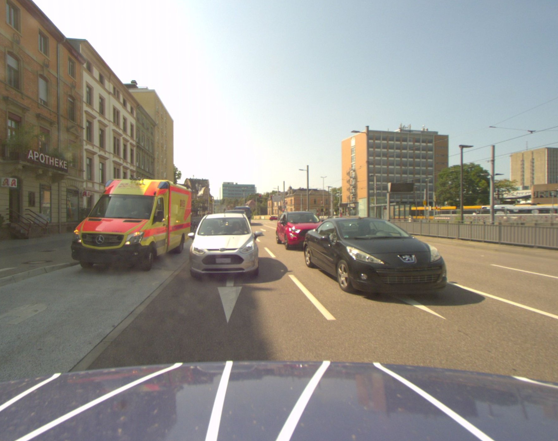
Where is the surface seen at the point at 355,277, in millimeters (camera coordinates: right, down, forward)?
(1252, 983, 5324)

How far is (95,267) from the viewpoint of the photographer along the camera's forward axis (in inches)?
244

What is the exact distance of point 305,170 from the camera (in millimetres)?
45264

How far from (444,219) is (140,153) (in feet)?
137

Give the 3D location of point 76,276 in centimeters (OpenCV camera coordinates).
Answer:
(-534, 147, 673)

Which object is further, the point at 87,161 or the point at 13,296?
the point at 87,161

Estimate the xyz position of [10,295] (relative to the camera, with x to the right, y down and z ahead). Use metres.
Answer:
(-5.31, 1.50, 4.84)

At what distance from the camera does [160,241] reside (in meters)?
8.25

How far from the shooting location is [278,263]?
9510 mm

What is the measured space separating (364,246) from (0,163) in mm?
19191

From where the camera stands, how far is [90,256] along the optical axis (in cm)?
624

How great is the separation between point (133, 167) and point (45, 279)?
109 ft

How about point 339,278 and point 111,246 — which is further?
point 111,246

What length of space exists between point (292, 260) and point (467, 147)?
36.9 feet

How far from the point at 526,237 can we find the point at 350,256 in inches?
416

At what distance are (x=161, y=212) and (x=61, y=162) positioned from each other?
1527cm

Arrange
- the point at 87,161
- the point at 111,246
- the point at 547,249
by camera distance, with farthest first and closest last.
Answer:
the point at 87,161, the point at 547,249, the point at 111,246

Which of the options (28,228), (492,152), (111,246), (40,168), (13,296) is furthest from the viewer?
(492,152)

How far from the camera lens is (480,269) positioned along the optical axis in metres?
9.22

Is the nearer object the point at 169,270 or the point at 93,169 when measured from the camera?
the point at 169,270

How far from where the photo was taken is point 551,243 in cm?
1177

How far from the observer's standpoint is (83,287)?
5.79 m

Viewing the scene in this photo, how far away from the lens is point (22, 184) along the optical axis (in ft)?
50.6
